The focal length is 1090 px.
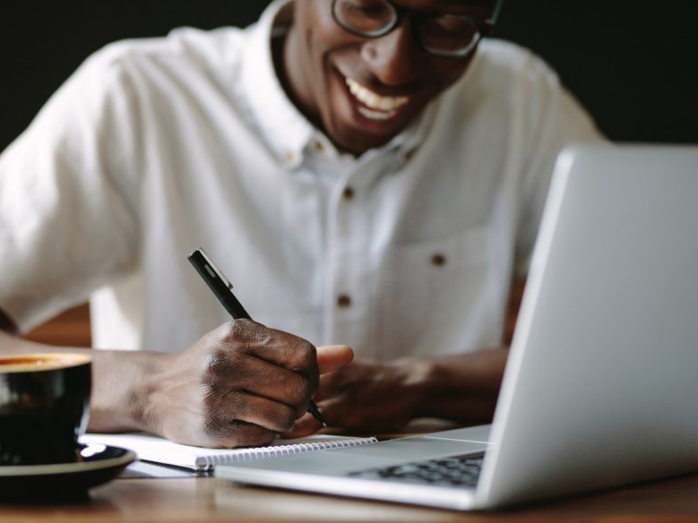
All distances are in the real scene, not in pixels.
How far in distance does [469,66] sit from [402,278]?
40cm

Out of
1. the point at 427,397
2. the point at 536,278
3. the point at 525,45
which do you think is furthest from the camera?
the point at 525,45

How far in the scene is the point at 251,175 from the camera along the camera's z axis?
1.74m

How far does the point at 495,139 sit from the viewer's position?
1.88 metres

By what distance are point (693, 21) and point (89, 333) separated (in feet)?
5.89

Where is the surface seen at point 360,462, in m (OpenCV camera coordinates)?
(0.01, 0.17, 0.93)

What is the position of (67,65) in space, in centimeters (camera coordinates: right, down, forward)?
(-70, -48, 267)

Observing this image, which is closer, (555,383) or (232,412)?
(555,383)

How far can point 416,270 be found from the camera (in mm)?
1799

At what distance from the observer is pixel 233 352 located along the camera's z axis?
1.08 meters

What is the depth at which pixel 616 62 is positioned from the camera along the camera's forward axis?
2937mm

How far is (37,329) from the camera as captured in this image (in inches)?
96.8

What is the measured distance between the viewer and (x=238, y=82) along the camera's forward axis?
1.78m

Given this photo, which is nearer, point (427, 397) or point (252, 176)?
point (427, 397)

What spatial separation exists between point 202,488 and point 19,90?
6.41 ft

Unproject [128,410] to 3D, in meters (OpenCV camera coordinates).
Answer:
(-0.24, 0.16, 1.16)

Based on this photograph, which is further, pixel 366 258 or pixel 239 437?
pixel 366 258

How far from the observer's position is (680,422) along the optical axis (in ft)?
3.06

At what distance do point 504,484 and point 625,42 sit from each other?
2.37m

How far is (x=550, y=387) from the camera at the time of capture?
2.54 feet

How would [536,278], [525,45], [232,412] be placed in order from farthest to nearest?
[525,45]
[232,412]
[536,278]

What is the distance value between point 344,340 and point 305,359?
0.68m

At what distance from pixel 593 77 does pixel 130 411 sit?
2095 millimetres
